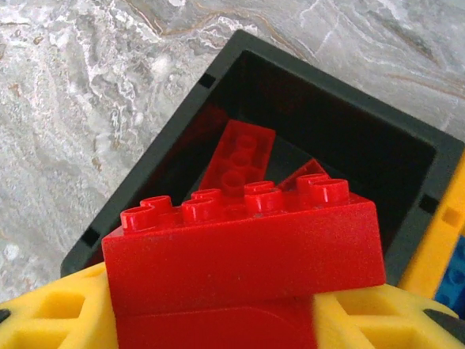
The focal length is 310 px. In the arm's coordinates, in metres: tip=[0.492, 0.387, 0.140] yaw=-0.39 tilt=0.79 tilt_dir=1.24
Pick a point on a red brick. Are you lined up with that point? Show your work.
Red brick: pixel (243, 247)
Spot straight below the gripper: (216, 276)
Offset right in the picture ≈ 0.008 m
Offset up in the picture ≈ 0.007 m
Picture right, in the arm's axes = (cos(yaw), sin(yaw)) = (cos(-0.39), sin(-0.39)) = (0.925, -0.380)
Picture up, in the arm's axes = (-sin(yaw), cos(yaw)) = (0.380, 0.925)
Move = offset right × picture right + offset up × picture up = 0.008 × (0.925, -0.380) + 0.007 × (0.380, 0.925) = (0.010, 0.003) m
New position = tip + move = (0.492, 0.387) + (0.010, 0.003) = (0.502, 0.390) m
Length of the move = √(0.010² + 0.003²) = 0.010 m
Lined up (within 0.02 m)? 0.010 < 0.02, so yes
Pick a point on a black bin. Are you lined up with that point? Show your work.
Black bin: pixel (156, 166)
Spot straight below the gripper: (216, 276)
Offset right in the picture ≈ -0.028 m
Offset up in the picture ≈ 0.047 m
Picture right, in the arm's axes = (cos(yaw), sin(yaw)) = (cos(-0.39), sin(-0.39)) = (0.925, -0.380)
Picture up, in the arm's axes = (-sin(yaw), cos(yaw)) = (0.380, 0.925)
Move = offset right × picture right + offset up × picture up = -0.028 × (0.925, -0.380) + 0.047 × (0.380, 0.925) = (-0.008, 0.054) m
New position = tip + move = (0.492, 0.387) + (-0.008, 0.054) = (0.484, 0.441) m
Length of the move = √((-0.008)² + 0.054²) = 0.055 m
Lined up (within 0.02 m)? 0.055 ≥ 0.02, so no
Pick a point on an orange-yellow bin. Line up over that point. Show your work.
Orange-yellow bin: pixel (441, 238)
Spot straight below the gripper: (216, 276)
Offset right in the picture ≈ 0.090 m
Offset up in the picture ≈ 0.012 m
Picture right, in the arm's axes = (cos(yaw), sin(yaw)) = (cos(-0.39), sin(-0.39)) = (0.925, -0.380)
Picture up, in the arm's axes = (-sin(yaw), cos(yaw)) = (0.380, 0.925)
Move = offset right × picture right + offset up × picture up = 0.090 × (0.925, -0.380) + 0.012 × (0.380, 0.925) = (0.088, -0.023) m
New position = tip + move = (0.492, 0.387) + (0.088, -0.023) = (0.580, 0.364) m
Length of the move = √(0.088² + (-0.023)²) = 0.091 m
Lined up before the move (within 0.02 m)? 0.091 ≥ 0.02, so no
